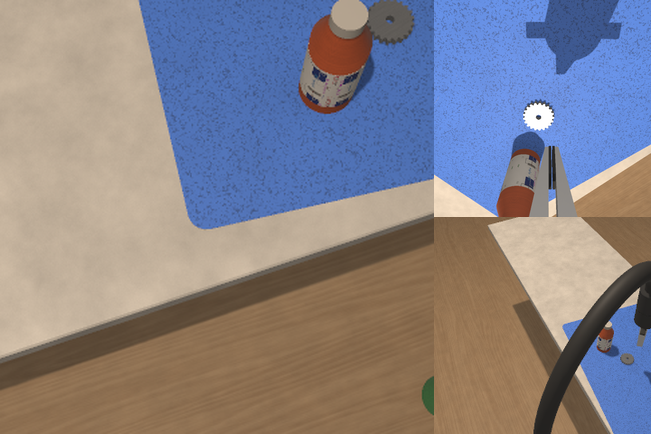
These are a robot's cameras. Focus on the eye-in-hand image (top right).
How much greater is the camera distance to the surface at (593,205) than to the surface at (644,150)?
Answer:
About 136.4 cm
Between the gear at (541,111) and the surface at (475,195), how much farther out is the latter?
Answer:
About 9.8 cm
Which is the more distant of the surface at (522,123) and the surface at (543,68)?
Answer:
The surface at (522,123)
